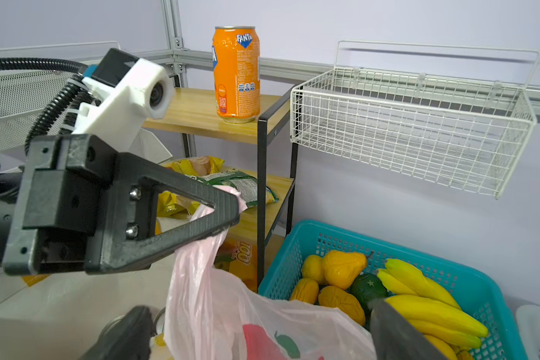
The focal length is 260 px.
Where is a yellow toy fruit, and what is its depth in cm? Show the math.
Position in the image: (343, 265)
Opposite edges: (327, 282), (352, 252)
Size in pixels = √((352 - 327)² + (282 - 252)²) = 39 px
Real size ≈ 7.3 cm
Distance from the camera = focal length × real size / size in pixels = 260 × 7.3 / 39 = 48.7 cm
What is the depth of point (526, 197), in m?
0.392
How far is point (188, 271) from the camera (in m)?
0.162
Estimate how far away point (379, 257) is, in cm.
50.3
